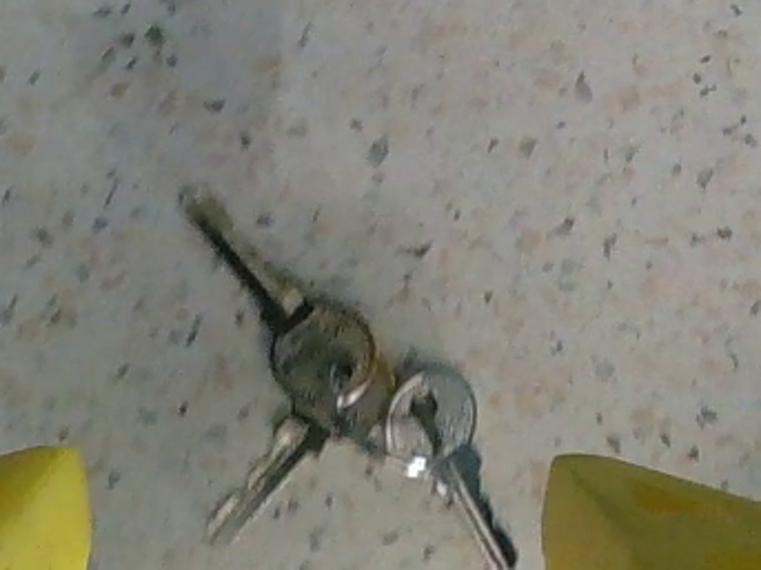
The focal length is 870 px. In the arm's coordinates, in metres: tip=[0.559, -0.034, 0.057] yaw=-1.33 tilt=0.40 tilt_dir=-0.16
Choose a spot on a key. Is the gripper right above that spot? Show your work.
Key: pixel (298, 438)
Spot straight below the gripper: (272, 379)
Offset right in the image ≈ 0.005 m
Offset up in the image ≈ -0.010 m
Image right, in the arm's axes = (cos(yaw), sin(yaw)) = (cos(-1.33), sin(-1.33)) = (0.238, -0.971)
Image up, in the arm's axes = (-sin(yaw), cos(yaw)) = (0.971, 0.238)
Move = offset right * image right + offset up * image up = 0.005 * (0.238, -0.971) + (-0.010) * (0.971, 0.238) = (-0.009, -0.007) m
Target = tip + move = (0.559, -0.034) + (-0.009, -0.007) = (0.550, -0.041) m
Distance to move = sqrt((-0.009)^2 + (-0.007)^2) = 0.011 m
Lined up (within 0.02 m)? 0.011 < 0.02, so yes
